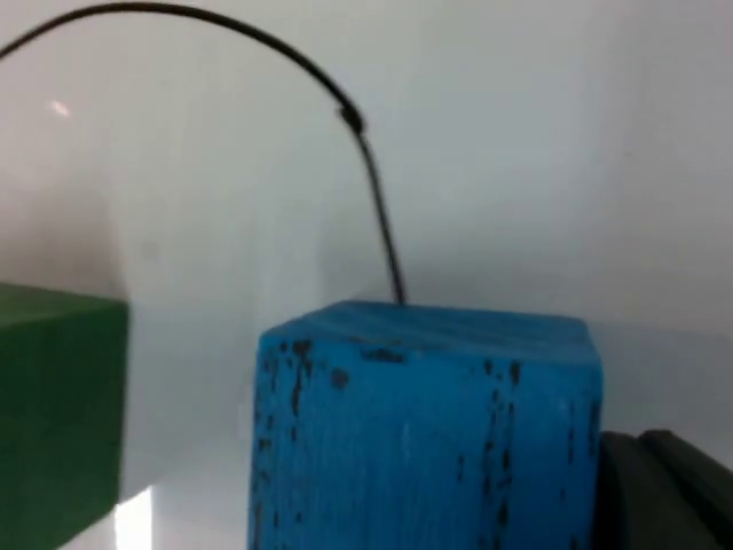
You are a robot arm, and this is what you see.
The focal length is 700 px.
1. i need the depth for the blue cube at <425, 430>
9.6 centimeters
2. Checking: how far is the green cube at <57, 414> from my camera right now?
14.1 centimeters
3. Depth of pixel <230, 157> from the viewer?
15.7 centimeters
4. In this picture, how far from the camera is pixel <45, 485>?
13.9 centimeters
